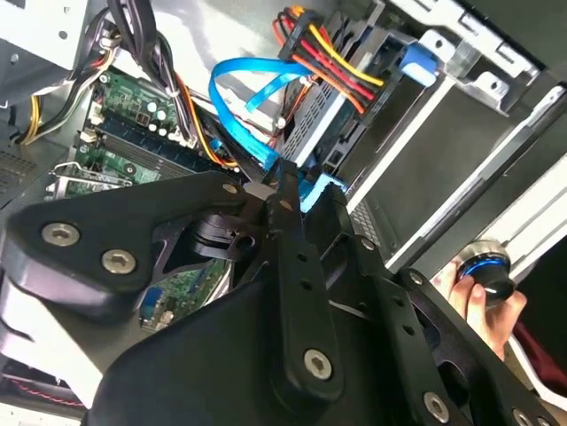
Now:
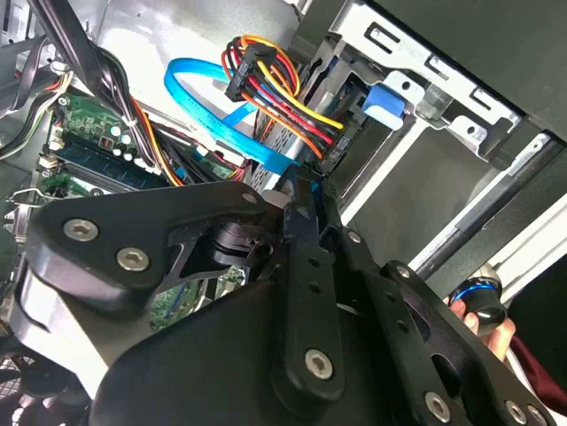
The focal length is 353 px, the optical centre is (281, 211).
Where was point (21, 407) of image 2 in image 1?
hidden
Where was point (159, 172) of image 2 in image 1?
[192, 145]
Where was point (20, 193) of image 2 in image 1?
[61, 167]
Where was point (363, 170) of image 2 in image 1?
[397, 125]
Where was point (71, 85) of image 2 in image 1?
[112, 64]
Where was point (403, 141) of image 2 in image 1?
[432, 99]
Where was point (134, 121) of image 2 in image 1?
[176, 92]
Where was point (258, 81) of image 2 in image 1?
[308, 43]
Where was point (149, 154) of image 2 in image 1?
[187, 126]
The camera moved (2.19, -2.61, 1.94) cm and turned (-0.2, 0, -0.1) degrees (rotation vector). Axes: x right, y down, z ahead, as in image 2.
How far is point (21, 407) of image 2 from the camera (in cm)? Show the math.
Match in image 1: hidden, so can't triangulate
Estimated depth ≈ 29.7 cm
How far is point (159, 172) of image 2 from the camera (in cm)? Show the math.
Match in image 1: (192, 145)
Lens distortion: small
With the camera's turn undone = (192, 145) rotated by (0.2, 0, 0.1) degrees = (192, 144)
Shift in x = 192 - 159 = 33 px
Pixels from centre = 192 - 281 = -89 px
Depth = (focal length · move right - pixels from centre · move ahead) / shift = (353 · 2.19 - (-89) · 1.94) / 33 = (773.07 - (-172.66)) / 33 = 945.73 / 33 = 28.7 cm
